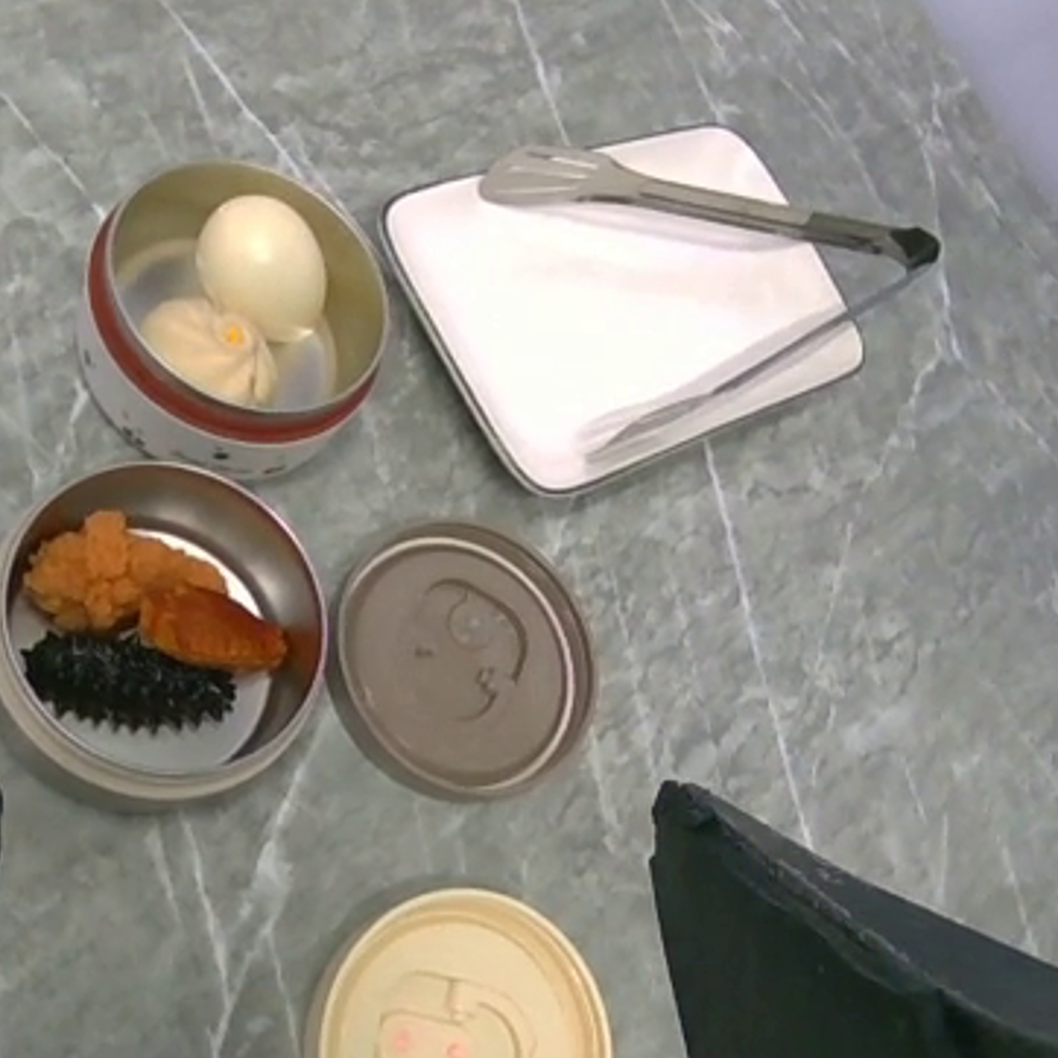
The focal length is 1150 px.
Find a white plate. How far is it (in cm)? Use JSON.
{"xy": [568, 317], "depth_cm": 54.5}
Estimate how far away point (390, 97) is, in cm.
55.8
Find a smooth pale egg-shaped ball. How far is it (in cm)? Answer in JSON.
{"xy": [258, 249], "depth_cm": 43.8}
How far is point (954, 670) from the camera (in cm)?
59.2
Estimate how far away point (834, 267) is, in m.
0.653
